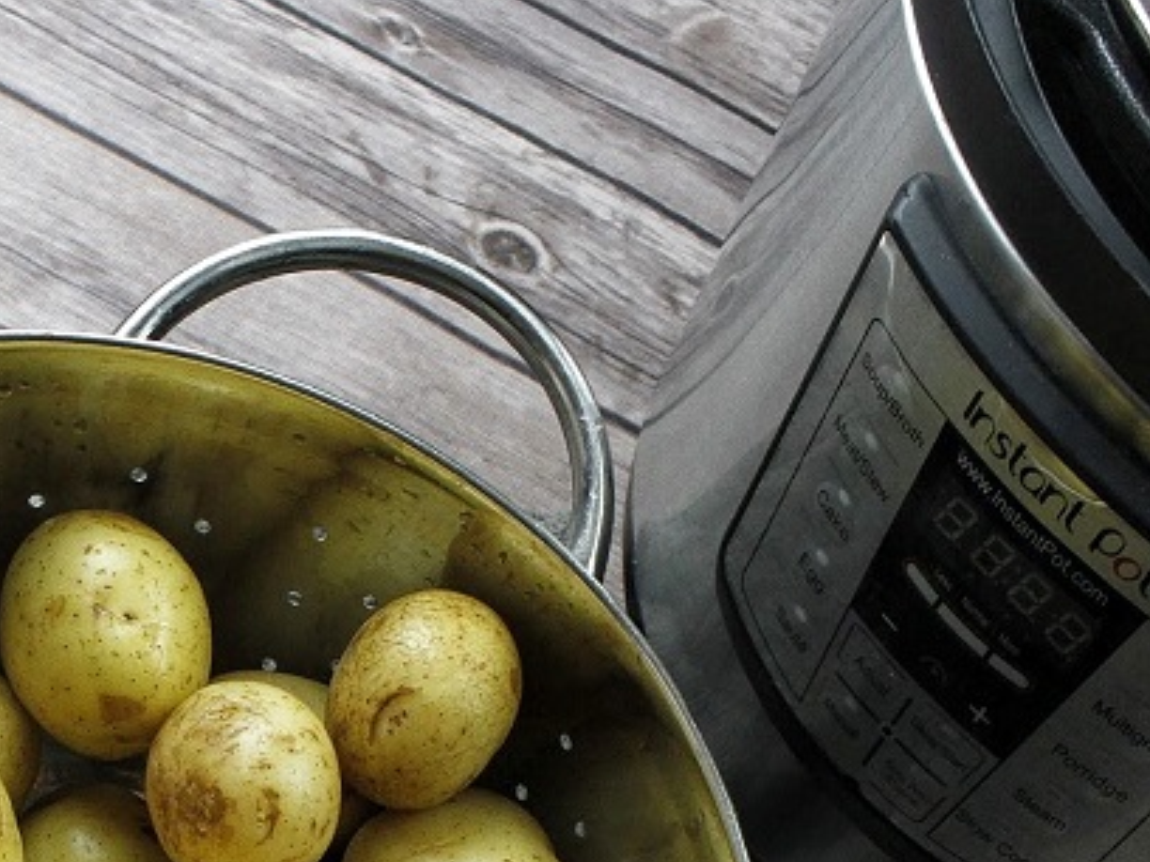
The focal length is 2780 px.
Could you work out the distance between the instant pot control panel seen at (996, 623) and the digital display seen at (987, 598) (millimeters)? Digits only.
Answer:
5
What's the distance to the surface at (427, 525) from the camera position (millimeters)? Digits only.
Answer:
509
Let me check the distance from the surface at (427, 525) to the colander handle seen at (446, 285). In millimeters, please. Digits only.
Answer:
44
